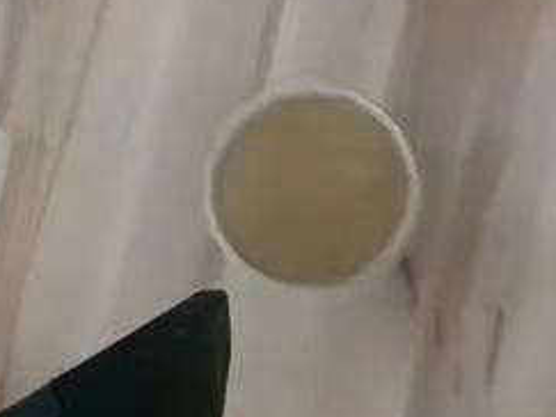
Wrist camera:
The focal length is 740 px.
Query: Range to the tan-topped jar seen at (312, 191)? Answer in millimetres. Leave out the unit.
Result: 203
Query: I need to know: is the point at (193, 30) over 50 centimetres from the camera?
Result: Nope.
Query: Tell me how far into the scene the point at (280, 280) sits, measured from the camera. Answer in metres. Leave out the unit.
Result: 0.203
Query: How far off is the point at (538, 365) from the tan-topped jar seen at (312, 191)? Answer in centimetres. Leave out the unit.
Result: 15.1
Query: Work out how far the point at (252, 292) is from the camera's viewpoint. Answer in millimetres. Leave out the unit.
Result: 319
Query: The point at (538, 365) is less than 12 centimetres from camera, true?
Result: Nope.
